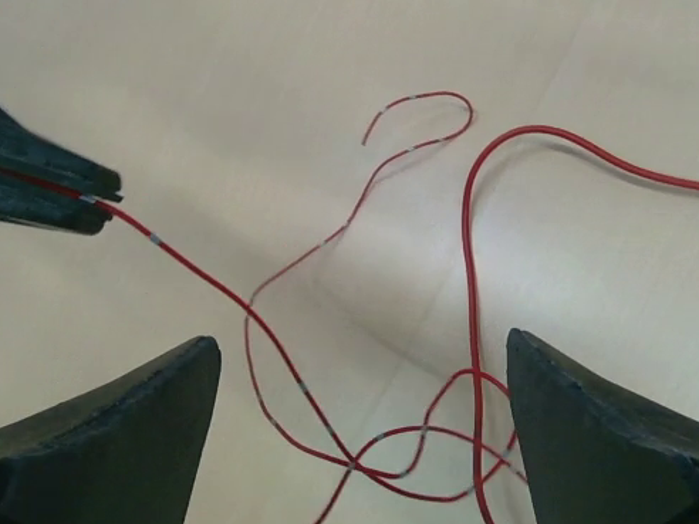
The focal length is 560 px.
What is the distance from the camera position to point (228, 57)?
1.123ft

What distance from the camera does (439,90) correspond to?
0.271 m

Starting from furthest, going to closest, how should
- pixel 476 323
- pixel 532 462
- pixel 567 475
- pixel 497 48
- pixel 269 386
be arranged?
1. pixel 269 386
2. pixel 497 48
3. pixel 476 323
4. pixel 532 462
5. pixel 567 475

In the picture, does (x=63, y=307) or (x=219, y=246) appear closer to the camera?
(x=219, y=246)

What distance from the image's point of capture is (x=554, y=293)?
226 millimetres

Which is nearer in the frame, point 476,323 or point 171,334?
point 476,323

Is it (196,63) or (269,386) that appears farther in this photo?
(196,63)

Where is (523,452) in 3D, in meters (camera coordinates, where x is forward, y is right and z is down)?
(0.128, 0.041, 0.044)

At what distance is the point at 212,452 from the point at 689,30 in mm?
293

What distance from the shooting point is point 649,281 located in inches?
8.29

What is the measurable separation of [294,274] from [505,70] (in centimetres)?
14.1

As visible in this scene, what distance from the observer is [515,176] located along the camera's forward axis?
0.244 metres

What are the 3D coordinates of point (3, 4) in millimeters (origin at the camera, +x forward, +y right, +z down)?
(475, -282, -210)

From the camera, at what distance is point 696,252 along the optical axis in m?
0.205

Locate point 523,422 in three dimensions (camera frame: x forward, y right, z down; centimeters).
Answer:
(12.7, 4.0, 3.7)

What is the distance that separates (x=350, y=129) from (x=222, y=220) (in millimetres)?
89

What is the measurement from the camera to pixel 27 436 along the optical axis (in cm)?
8.4

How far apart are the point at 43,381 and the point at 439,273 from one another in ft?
0.877

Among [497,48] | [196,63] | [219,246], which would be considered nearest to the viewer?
[497,48]

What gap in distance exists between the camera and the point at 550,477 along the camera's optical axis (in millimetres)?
106

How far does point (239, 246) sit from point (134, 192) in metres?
0.095

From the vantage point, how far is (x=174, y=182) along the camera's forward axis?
1.121 feet
